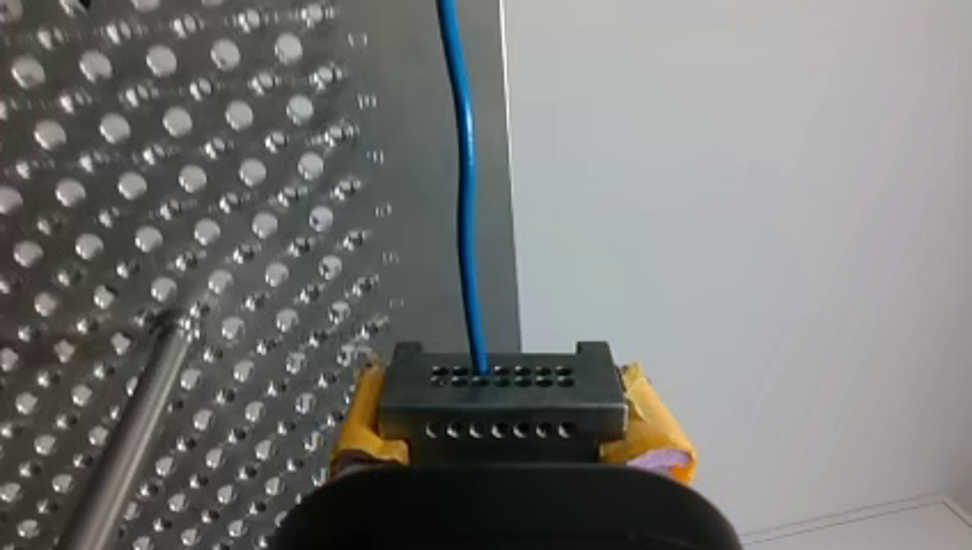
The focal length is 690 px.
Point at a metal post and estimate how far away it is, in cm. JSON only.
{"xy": [136, 431], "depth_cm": 20.4}
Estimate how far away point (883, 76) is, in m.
0.90
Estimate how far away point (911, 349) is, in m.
1.25
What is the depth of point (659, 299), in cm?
103.5
